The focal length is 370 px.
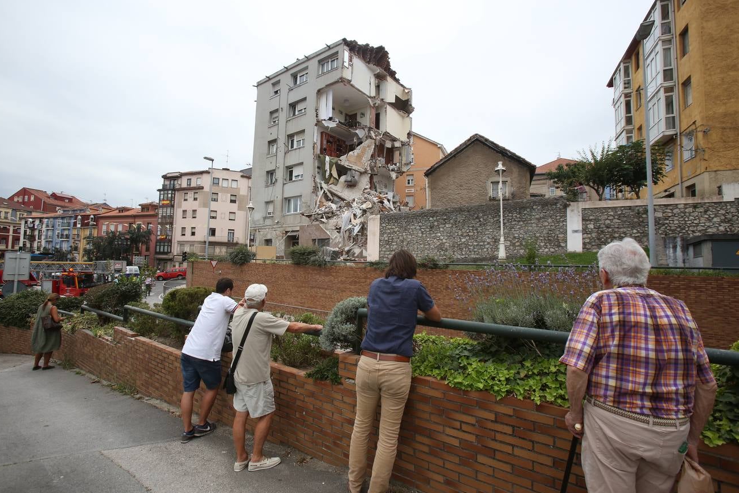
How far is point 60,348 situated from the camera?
9.29m

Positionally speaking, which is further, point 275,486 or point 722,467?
point 275,486

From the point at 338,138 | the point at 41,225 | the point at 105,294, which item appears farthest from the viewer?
the point at 41,225

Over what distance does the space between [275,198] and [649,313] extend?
114 ft

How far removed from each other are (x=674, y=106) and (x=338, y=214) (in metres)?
23.7

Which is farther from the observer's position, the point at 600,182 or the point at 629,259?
the point at 600,182

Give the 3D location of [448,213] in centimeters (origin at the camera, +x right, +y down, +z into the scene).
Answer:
(421, -176, 1946)

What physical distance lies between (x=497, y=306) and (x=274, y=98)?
1509 inches

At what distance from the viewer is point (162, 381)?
555 centimetres

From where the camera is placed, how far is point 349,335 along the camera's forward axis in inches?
139

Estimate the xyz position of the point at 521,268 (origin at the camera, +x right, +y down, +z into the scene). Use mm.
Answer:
(4545, 660, 11002)

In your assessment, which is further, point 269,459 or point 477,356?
point 269,459

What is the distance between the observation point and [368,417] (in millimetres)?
2963

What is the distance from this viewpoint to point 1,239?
76.9 metres

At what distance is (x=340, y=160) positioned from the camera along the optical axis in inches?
1294

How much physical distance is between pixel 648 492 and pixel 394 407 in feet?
5.13

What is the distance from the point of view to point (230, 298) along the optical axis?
14.3 feet

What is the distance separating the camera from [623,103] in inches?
1286

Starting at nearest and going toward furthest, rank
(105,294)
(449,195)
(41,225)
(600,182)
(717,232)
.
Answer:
(105,294) < (717,232) < (600,182) < (449,195) < (41,225)

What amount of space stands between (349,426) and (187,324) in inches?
113

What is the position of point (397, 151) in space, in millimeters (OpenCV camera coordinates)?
(2909, -9805, 37946)

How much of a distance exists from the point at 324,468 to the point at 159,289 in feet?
126

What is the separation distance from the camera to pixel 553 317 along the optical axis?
3.09 m
